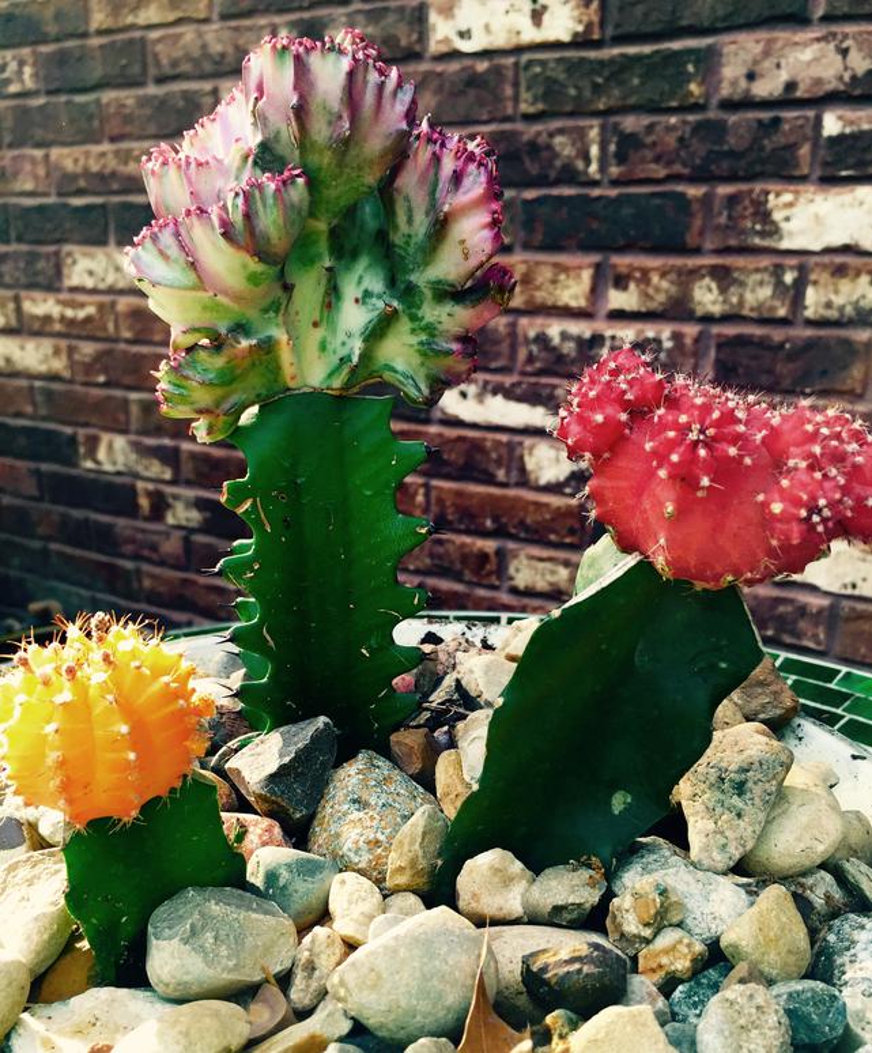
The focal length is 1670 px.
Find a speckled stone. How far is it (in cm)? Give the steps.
Location: (365, 814)
Opposite edges: (340, 867), (389, 761)
Size in the image = sqrt((389 - 340)^2 + (867 - 761)^2) = 117 px
Real size ≈ 3.0 cm
Depth = focal length * real size / size in the image = 1670 * 3.0 / 117 = 42.8 cm
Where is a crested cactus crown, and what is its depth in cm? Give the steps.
Location: (316, 238)
Opposite edges: (165, 410), (426, 120)
Size in the image = sqrt((426 - 165)^2 + (410 - 120)^2) = 390 px
Real size ≈ 9.9 cm
Depth = focal length * real size / size in the image = 1670 * 9.9 / 390 = 42.4 cm
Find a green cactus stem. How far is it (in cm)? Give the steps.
Location: (324, 563)
Opposite edges: (319, 392), (343, 751)
Size in the image = sqrt((343 - 319)^2 + (751 - 392)^2) = 360 px
Real size ≈ 9.6 cm
Depth = focal length * real size / size in the image = 1670 * 9.6 / 360 = 44.5 cm
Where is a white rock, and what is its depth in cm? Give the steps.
Location: (314, 967)
Opposite edges: (297, 1011), (329, 929)
Size in the image = sqrt((329 - 297)^2 + (1011 - 929)^2) = 88 px
Real size ≈ 2.0 cm
Depth = focal length * real size / size in the image = 1670 * 2.0 / 88 = 38.0 cm
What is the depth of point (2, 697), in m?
0.377
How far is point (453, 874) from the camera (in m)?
0.416
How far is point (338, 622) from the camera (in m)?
0.455
